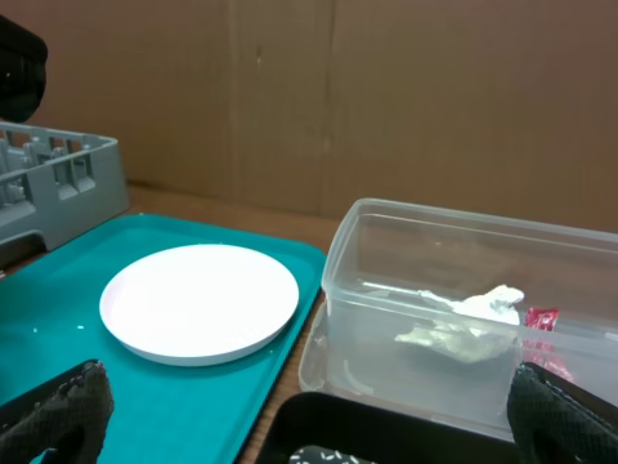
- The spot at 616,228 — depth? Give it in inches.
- The depth is 21.4 in.
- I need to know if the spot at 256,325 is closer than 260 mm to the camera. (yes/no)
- No.
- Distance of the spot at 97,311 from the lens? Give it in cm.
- It's roughly 40.2 cm from the lens.
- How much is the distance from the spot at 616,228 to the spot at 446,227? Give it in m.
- 0.287 m
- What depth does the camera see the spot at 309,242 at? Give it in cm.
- Its depth is about 56.8 cm.
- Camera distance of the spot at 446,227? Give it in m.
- About 0.426 m from the camera.
